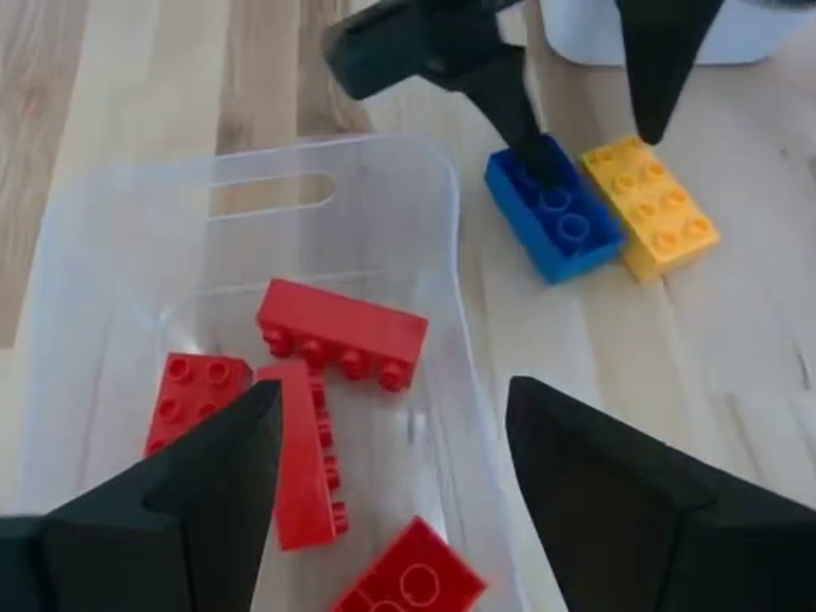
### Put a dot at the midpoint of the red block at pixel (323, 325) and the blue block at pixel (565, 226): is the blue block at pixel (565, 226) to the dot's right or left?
right

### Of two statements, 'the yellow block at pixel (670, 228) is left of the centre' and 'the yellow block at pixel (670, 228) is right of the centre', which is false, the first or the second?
the first

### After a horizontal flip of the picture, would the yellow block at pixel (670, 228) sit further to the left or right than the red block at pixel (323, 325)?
left

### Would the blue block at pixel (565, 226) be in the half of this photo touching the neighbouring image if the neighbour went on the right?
yes

